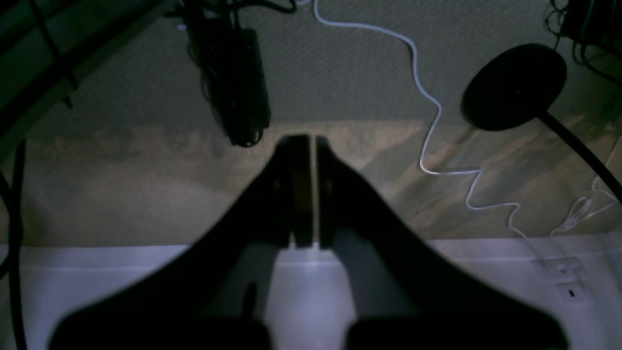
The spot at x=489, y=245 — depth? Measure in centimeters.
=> 96.6 cm
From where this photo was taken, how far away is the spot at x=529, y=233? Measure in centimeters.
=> 98.3 cm
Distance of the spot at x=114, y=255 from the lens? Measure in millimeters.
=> 978 mm
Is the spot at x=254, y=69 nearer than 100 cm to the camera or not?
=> yes
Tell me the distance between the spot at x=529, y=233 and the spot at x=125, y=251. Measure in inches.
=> 59.4 in
